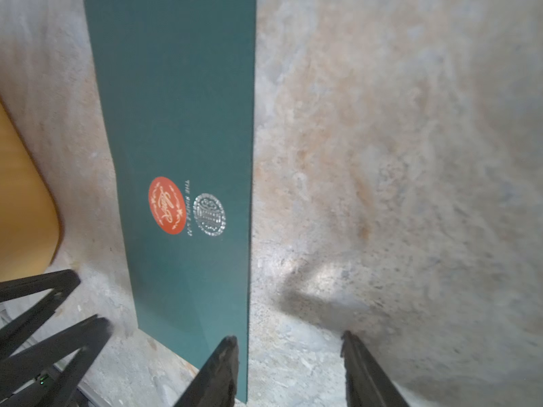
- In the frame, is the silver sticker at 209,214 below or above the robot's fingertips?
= above
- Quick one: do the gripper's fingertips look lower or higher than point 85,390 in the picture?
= higher
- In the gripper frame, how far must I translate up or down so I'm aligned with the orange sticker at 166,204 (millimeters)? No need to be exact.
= up 32
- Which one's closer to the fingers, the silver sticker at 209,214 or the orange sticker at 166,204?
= silver sticker
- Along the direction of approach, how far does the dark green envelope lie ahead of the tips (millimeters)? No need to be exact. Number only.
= 63
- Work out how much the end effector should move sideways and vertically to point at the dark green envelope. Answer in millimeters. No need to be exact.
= left 55 / up 104
